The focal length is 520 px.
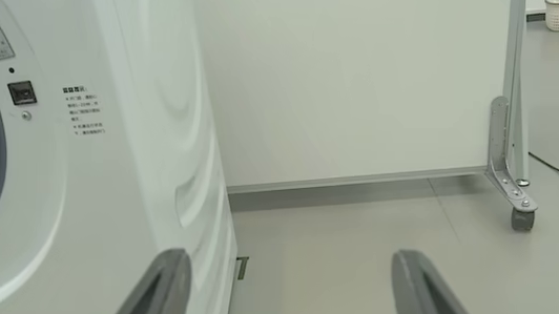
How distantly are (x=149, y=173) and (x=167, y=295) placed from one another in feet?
1.470

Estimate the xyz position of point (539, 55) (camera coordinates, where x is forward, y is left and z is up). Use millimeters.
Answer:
(2520, -1186, 460)

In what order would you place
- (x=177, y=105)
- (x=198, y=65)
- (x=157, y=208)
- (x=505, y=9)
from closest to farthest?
(x=157, y=208) → (x=177, y=105) → (x=198, y=65) → (x=505, y=9)

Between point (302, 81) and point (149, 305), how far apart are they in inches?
40.01

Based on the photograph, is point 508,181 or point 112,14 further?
point 508,181

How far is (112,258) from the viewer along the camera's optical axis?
1.733ft

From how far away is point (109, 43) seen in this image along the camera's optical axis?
47.2cm

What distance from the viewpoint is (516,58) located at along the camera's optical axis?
1081 millimetres

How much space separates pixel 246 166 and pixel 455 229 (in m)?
0.462

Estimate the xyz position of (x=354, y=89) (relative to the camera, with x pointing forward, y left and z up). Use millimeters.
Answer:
(1096, -147, 134)

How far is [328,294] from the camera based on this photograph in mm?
904

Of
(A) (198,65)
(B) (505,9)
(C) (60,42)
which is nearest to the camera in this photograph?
(C) (60,42)

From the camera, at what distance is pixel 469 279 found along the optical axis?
89.7cm

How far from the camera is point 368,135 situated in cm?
112.6

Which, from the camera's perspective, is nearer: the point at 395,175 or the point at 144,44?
the point at 144,44

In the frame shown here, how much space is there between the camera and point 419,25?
1.060 m

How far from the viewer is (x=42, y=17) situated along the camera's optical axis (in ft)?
1.478

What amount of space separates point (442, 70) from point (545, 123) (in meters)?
0.722

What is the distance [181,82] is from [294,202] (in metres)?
0.608

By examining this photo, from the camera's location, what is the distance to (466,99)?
110.4 centimetres

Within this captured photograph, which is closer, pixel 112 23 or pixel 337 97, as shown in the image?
pixel 112 23

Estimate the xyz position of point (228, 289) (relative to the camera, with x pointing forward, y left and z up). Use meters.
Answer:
(0.879, 0.093, -0.228)

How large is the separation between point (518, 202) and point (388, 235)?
0.847ft
